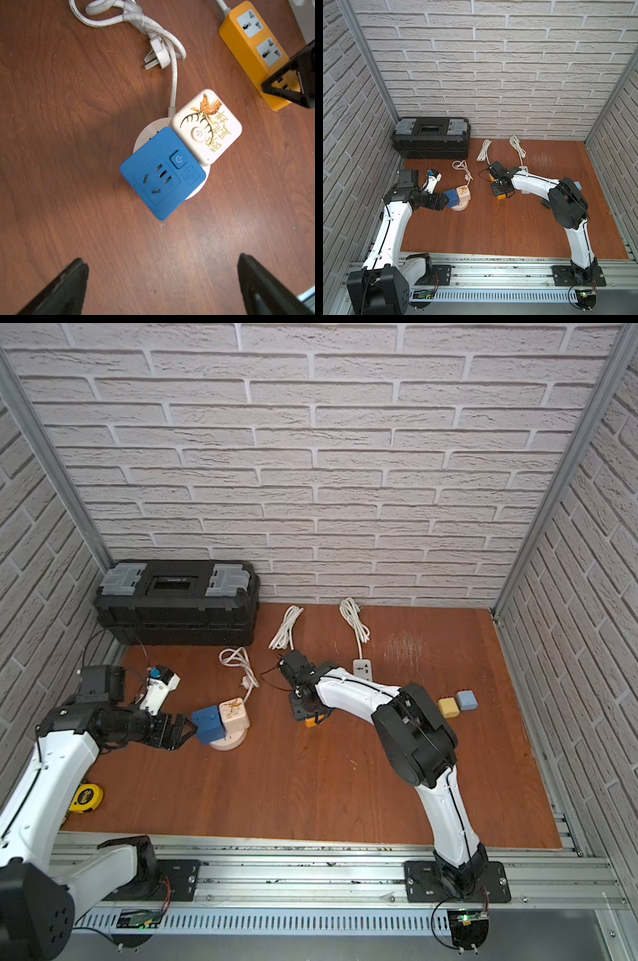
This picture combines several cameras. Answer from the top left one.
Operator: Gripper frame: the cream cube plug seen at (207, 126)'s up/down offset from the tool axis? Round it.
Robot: 4 cm up
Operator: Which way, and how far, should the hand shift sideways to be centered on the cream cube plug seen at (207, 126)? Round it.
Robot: 4 cm to the right
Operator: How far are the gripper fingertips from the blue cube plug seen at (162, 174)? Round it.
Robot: 7 cm
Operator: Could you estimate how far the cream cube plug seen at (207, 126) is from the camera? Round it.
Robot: 17 cm
